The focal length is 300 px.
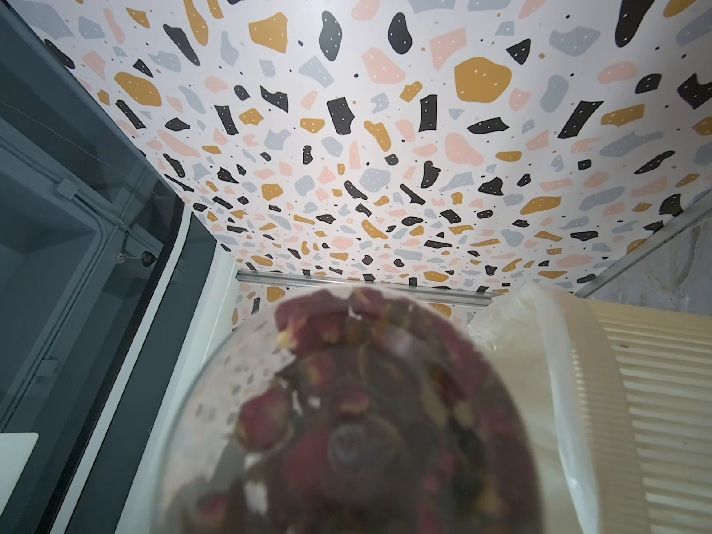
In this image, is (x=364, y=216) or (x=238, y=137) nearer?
(x=238, y=137)

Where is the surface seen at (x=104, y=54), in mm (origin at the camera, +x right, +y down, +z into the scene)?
(-359, -283, 415)

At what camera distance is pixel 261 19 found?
345mm

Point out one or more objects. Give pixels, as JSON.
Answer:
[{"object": "dried flower tea", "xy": [343, 415]}]

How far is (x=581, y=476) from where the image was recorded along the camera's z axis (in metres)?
0.136

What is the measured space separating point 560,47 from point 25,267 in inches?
108.00

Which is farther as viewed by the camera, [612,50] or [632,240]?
[632,240]

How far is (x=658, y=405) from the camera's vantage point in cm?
14.7

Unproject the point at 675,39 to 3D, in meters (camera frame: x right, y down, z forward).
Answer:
(0.313, -0.208, 0.302)

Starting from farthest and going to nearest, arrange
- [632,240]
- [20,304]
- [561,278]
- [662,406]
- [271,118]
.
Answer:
[20,304] > [561,278] > [632,240] > [271,118] > [662,406]

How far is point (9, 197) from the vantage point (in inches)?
64.07

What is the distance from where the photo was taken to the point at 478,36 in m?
0.324

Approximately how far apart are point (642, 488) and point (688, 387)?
55mm

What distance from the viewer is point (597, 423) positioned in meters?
0.142

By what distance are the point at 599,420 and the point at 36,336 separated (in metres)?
2.465

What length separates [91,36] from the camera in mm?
396

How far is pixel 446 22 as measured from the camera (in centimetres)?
31.8

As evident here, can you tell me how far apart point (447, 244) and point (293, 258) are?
422 millimetres
